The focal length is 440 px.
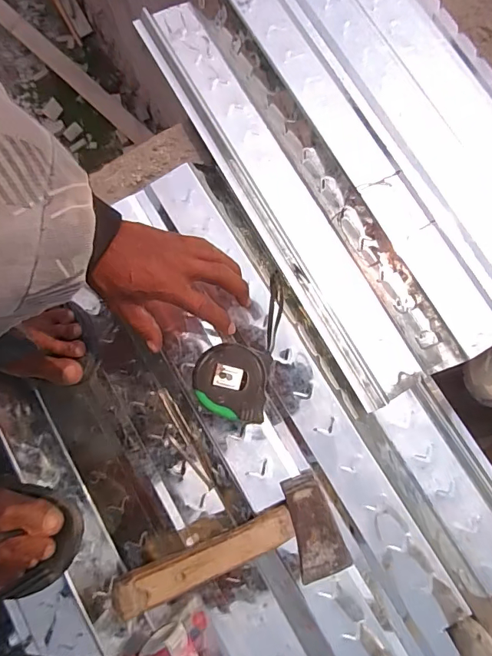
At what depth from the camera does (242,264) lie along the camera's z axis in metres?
0.507

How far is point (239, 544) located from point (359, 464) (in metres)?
0.145

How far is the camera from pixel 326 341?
1.692ft

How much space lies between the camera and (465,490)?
1.637ft

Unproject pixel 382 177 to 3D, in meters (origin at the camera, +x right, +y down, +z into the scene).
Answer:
(0.159, -0.176, 0.490)

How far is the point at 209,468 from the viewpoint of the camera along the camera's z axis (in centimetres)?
52.3

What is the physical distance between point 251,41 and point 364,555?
2.032 feet

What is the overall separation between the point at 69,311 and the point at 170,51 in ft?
1.220

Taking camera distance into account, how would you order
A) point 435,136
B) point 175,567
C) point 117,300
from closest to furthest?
point 117,300, point 175,567, point 435,136

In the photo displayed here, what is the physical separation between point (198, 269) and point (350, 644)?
39.7 centimetres

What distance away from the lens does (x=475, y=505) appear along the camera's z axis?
0.499 m

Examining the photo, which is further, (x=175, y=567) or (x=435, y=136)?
(x=435, y=136)

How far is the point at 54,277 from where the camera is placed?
154mm

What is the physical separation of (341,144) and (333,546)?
0.437 m

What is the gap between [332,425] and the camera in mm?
475

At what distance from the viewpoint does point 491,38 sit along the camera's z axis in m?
0.557

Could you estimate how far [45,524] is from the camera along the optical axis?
1.529ft

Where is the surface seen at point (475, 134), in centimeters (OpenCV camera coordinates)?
(28.3, -23.8, 51.1)

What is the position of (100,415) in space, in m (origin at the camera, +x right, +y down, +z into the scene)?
(-0.175, 0.103, 0.543)

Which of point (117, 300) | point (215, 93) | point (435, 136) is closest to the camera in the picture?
point (117, 300)

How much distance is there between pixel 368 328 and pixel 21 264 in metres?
0.440

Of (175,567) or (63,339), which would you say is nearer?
(175,567)

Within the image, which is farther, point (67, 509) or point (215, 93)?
point (215, 93)
